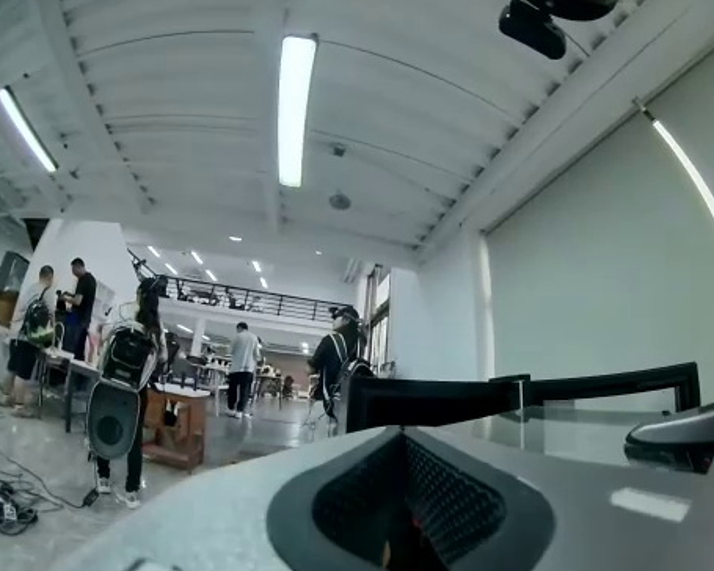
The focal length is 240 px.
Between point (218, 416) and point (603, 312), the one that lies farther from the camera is point (218, 416).
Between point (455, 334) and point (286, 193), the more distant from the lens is point (286, 193).
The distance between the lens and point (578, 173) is 122 centimeters.
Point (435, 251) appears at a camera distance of 294 centimeters.
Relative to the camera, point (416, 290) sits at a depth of 326 centimeters.
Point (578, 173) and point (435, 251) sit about 186 centimeters from each other.
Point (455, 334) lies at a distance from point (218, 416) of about 374 centimeters.
